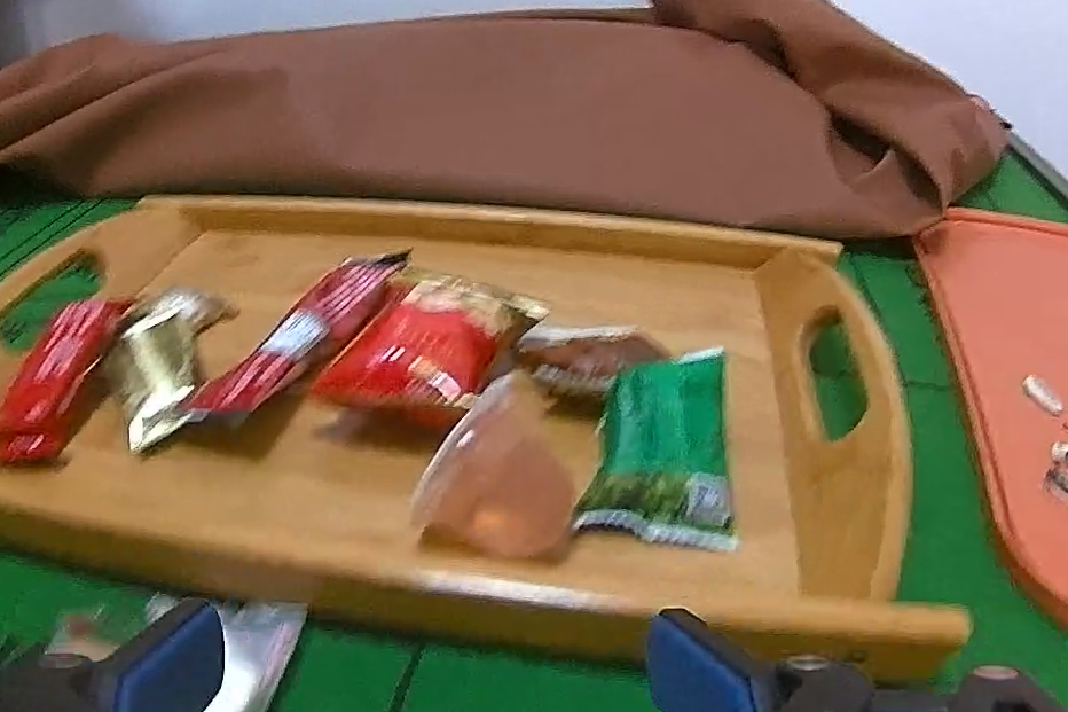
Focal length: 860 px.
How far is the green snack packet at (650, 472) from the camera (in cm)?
27.9
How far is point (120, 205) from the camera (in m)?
0.550
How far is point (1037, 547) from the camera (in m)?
0.247
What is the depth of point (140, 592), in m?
0.255
